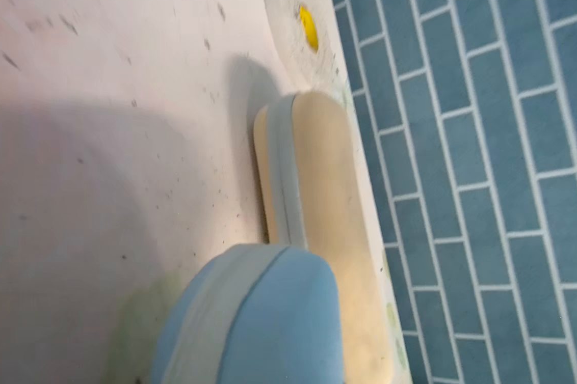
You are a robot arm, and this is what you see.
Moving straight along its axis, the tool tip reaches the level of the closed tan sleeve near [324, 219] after 8.1 cm.
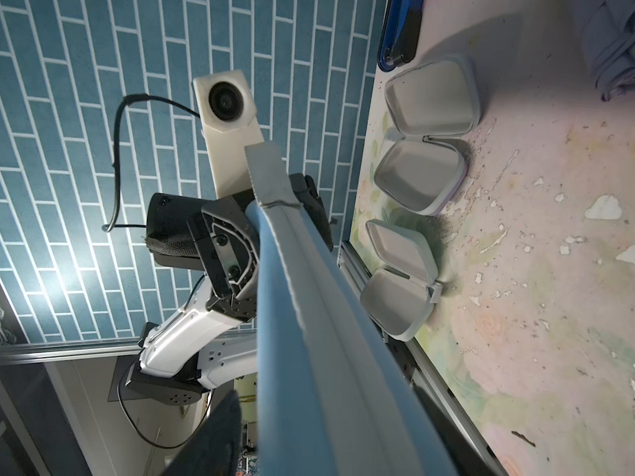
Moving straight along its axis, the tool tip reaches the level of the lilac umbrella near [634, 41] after 12.1 cm.
